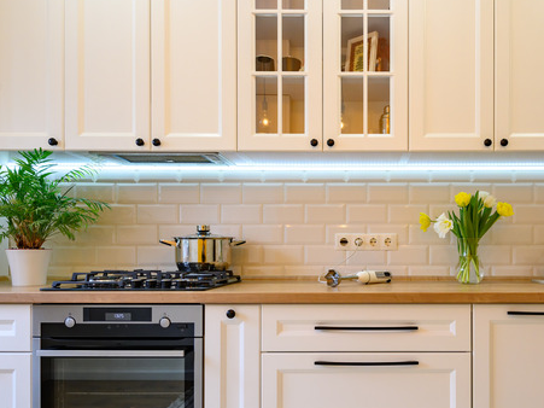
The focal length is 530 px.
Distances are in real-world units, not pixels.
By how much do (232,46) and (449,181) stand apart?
1101mm

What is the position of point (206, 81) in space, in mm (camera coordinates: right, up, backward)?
(-244, 474, -2125)

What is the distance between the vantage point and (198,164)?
2449mm

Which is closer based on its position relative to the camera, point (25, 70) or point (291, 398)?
point (291, 398)

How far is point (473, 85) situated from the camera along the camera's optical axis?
77.8 inches

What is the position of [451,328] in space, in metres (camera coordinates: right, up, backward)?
(0.61, -0.43, -1.73)

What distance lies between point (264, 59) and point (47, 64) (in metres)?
0.84

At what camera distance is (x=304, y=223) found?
2.41 m

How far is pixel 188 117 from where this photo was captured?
2134 millimetres

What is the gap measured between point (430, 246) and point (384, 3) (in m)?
1.05

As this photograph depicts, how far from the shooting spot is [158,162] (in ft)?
7.94

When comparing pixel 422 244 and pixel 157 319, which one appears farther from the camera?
pixel 422 244

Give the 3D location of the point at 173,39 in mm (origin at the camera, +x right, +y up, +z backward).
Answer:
(-374, 637, -2146)

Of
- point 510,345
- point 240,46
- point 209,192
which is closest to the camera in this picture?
point 510,345

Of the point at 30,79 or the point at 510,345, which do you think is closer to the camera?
the point at 510,345

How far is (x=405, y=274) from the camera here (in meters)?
2.33

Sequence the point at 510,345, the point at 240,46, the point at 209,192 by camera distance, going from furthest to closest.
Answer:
the point at 209,192 → the point at 240,46 → the point at 510,345

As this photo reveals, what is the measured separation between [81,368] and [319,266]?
1025 millimetres

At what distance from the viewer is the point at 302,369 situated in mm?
1785

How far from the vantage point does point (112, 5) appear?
2184mm

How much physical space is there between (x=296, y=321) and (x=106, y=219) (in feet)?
3.79

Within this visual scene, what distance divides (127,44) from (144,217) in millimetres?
769

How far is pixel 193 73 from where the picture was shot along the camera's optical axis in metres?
2.13
